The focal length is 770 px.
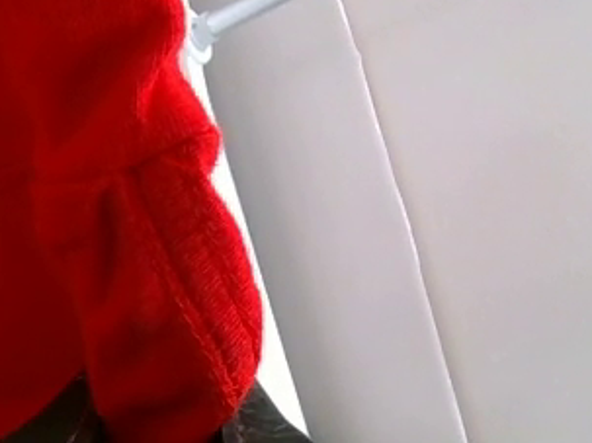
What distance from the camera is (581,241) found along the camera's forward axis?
2.448ft

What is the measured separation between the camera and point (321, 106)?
82.3 centimetres

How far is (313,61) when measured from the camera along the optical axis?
0.824 m

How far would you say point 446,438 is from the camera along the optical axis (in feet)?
2.583

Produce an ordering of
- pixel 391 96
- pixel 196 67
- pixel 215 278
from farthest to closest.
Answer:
pixel 391 96, pixel 196 67, pixel 215 278

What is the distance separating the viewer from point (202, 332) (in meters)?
0.108

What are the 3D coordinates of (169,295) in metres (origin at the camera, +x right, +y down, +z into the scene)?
(-0.018, 0.010, 0.106)

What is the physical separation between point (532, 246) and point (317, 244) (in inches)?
8.33

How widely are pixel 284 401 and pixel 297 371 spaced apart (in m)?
0.089

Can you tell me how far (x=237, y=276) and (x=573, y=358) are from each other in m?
0.698

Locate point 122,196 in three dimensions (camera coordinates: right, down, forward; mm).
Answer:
(-25, -4, 107)

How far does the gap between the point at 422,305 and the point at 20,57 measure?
70.9 cm

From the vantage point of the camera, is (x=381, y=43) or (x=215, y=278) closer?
(x=215, y=278)

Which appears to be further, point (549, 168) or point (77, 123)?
point (549, 168)

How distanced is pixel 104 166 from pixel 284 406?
0.662 metres

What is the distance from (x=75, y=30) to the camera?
11.1cm

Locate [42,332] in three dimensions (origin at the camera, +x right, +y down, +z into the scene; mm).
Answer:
(-51, 22, 148)

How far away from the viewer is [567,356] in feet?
2.460

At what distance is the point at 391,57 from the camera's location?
800mm

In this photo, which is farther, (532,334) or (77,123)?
(532,334)

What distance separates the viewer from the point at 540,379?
2.486ft

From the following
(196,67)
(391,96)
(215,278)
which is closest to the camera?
(215,278)

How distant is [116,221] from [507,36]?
71.6 cm
